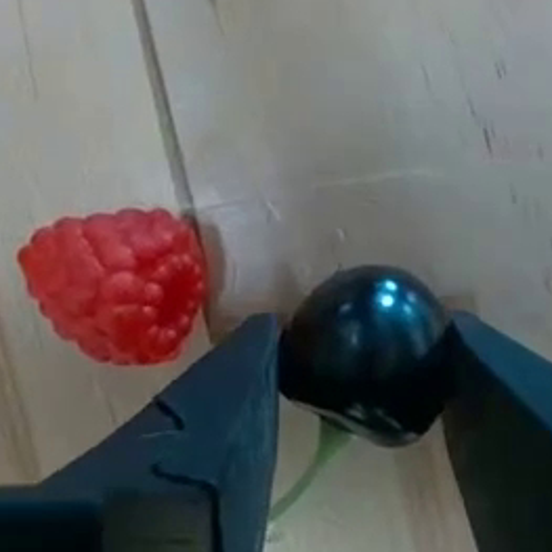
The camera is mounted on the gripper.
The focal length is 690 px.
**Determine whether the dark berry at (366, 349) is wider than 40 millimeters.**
no

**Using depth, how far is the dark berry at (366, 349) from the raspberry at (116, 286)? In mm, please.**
35 millimeters

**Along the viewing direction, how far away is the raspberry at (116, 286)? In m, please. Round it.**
0.09 meters

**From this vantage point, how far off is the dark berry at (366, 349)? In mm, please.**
92 millimeters

